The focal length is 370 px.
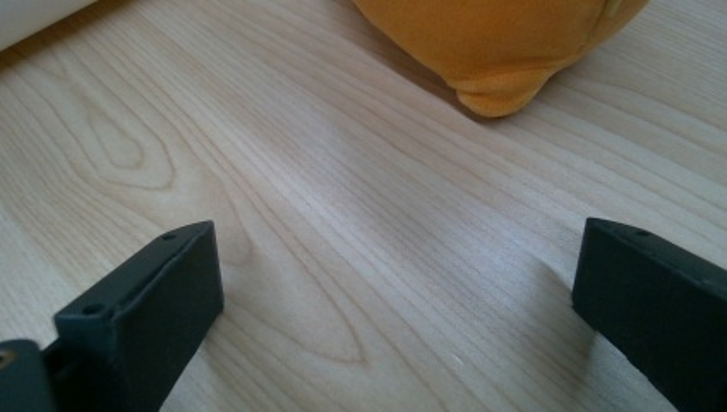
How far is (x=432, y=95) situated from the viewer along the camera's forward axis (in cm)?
13.0

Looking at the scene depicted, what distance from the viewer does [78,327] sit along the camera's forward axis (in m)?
0.050

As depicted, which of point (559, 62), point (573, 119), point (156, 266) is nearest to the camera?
point (156, 266)

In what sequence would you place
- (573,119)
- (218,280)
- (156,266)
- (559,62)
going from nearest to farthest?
(156,266) < (218,280) < (559,62) < (573,119)

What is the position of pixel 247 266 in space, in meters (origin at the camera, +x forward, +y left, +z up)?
(0.102, 0.031, -0.016)

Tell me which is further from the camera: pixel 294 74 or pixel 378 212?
pixel 294 74

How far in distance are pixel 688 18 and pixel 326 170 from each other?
15.9 centimetres

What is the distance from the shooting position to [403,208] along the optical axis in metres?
0.110

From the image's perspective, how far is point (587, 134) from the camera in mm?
122

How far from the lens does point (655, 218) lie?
10.9 cm

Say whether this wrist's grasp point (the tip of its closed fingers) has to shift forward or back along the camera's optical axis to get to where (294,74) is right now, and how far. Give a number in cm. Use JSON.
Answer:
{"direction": "forward", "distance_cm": 2.3}

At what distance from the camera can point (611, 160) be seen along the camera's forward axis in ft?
0.386

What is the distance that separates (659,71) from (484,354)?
0.409 feet

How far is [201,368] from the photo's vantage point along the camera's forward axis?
3.57 inches

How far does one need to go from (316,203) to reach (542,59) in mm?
75

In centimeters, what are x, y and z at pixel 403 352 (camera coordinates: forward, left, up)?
(9.2, -1.0, -3.6)

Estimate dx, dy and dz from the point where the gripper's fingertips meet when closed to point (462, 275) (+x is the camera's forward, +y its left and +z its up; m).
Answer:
(-0.011, -0.018, -0.010)

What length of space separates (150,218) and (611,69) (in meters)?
0.165

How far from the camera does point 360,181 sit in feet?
0.376

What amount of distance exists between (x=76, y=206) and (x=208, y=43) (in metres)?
0.075

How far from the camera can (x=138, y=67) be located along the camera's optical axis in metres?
0.136

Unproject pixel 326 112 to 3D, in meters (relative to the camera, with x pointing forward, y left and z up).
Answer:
(0.127, 0.012, 0.032)

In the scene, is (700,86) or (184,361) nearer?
(184,361)

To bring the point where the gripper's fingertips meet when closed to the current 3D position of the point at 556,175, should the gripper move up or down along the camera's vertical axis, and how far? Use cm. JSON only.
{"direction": "up", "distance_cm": 1.8}

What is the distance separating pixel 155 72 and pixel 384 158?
0.091 meters

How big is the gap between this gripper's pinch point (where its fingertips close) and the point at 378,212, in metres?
0.008

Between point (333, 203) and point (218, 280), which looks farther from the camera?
point (333, 203)
